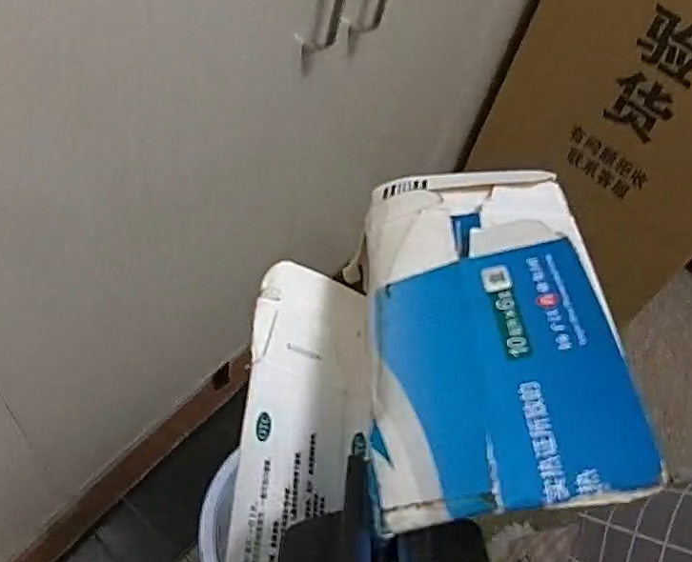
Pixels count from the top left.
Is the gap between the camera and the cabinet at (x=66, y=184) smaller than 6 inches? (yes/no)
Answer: no
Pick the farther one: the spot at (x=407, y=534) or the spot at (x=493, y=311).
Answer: It would be the spot at (x=493, y=311).
